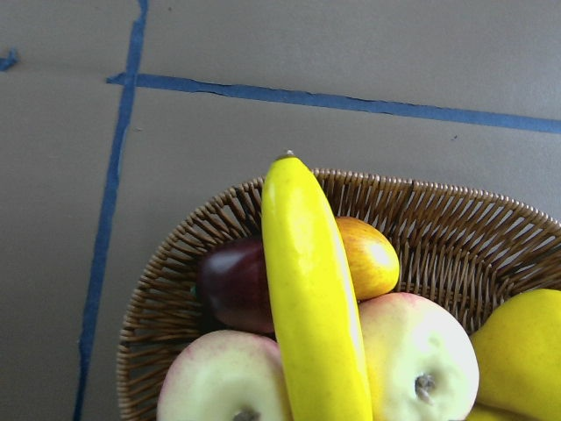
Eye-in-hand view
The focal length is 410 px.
The camera's distance to the point at <362, 63> comes out to 11.9 inches.
The camera's distance to the point at <230, 374> comes out to 8.1 inches.
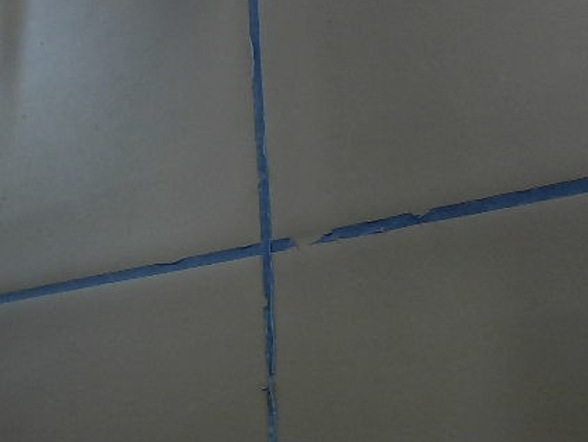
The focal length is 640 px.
The camera's distance to the point at <85, 53> comes out to 27.1 inches.
The camera's distance to the point at <289, 331> comes out to 19.5 inches.
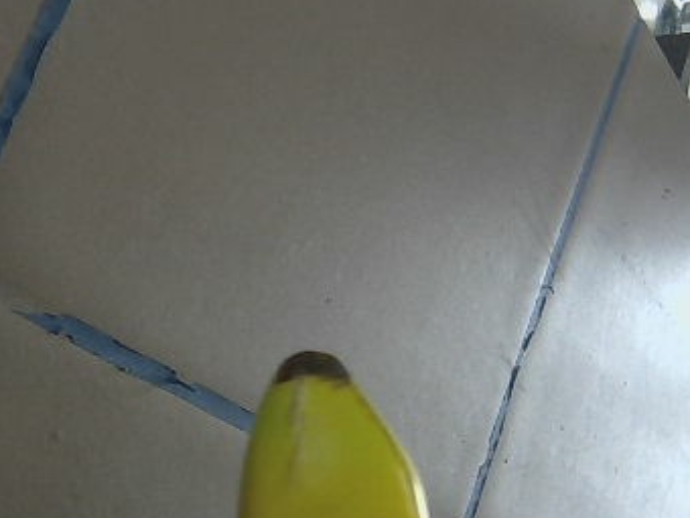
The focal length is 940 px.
The camera's distance to the point at <96, 17> comes out to 14.7 inches.
The camera's distance to the point at <410, 364> comes out to 21.5 inches.
